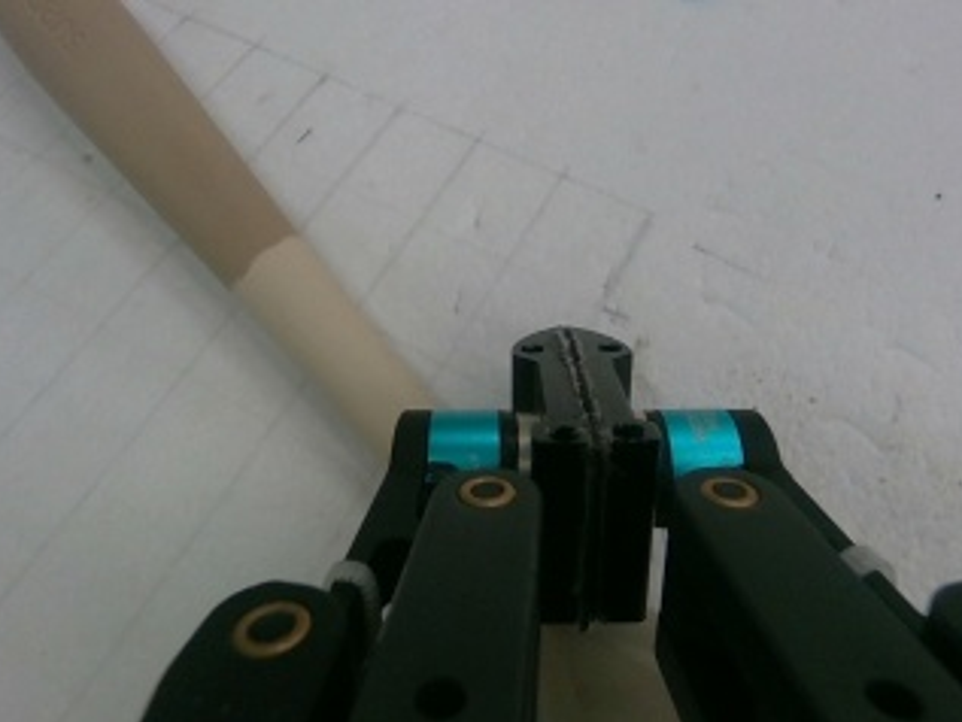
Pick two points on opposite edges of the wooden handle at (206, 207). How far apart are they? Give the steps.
Real span: about 1.9 cm
Edges: (180, 231), (251, 169)
Span in pixels = sqrt((251 - 180)^2 + (231 - 169)^2) = 94 px
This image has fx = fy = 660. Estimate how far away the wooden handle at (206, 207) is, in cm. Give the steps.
Depth = focal length * real span / span in pixels = 660 * 1.9 / 94 = 13.3 cm
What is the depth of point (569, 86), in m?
0.14
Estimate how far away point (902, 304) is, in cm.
12.3
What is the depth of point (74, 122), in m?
0.14
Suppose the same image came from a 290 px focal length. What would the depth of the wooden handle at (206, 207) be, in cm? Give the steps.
Depth = focal length * real span / span in pixels = 290 * 1.9 / 94 = 5.9 cm
